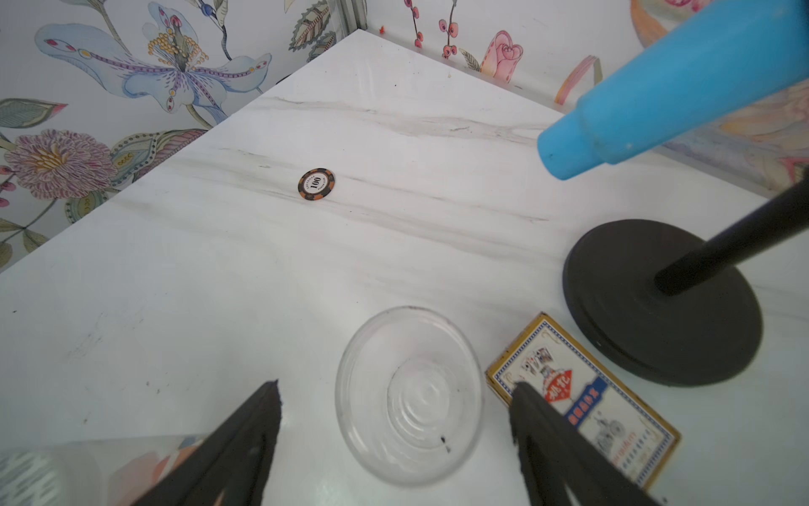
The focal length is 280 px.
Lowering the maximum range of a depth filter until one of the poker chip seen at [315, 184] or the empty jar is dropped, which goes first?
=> the poker chip
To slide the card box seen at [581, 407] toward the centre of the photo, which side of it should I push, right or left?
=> right
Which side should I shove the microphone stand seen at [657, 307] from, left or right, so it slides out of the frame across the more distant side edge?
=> right
